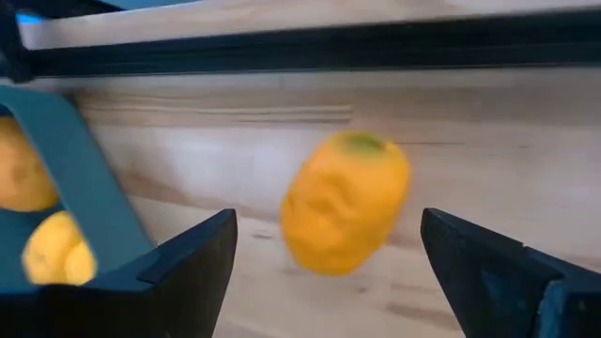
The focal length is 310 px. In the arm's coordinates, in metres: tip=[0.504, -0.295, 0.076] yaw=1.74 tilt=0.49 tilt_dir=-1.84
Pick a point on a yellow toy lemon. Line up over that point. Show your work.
Yellow toy lemon: pixel (347, 191)
Spot straight below the gripper: (352, 207)
Offset right in the image ≈ -0.002 m
Offset up in the image ≈ 0.007 m
Image right, in the arm's axes = (cos(yaw), sin(yaw)) = (cos(1.74), sin(1.74)) = (-0.168, 0.986)
Image up, in the arm's axes = (-sin(yaw), cos(yaw)) = (-0.986, -0.168)
Move = offset right × image right + offset up × image up = -0.002 × (-0.168, 0.986) + 0.007 × (-0.986, -0.168) = (-0.007, -0.003) m
Target = tip + move = (0.504, -0.295) + (-0.007, -0.003) = (0.497, -0.298) m
Length of the move = √((-0.007)² + (-0.003)²) = 0.008 m
Lined up already (within 0.02 m)? 0.008 < 0.02, so yes
